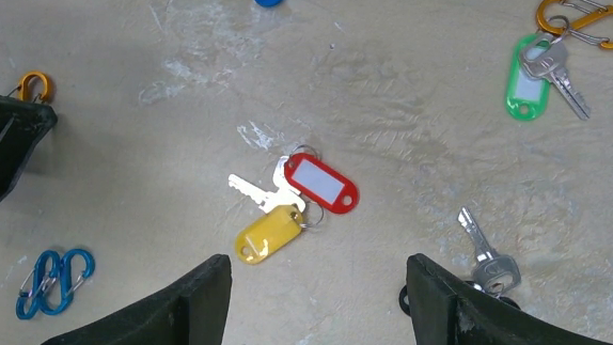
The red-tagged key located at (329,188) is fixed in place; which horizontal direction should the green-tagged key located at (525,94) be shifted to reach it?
left
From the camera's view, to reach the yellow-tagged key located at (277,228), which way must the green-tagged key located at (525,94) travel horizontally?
left
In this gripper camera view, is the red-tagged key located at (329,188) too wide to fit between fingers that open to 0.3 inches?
yes
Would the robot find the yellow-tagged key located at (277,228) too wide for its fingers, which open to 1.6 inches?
no
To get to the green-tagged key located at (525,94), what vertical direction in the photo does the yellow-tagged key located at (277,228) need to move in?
up
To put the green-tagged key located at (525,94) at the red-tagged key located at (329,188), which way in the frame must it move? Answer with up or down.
down
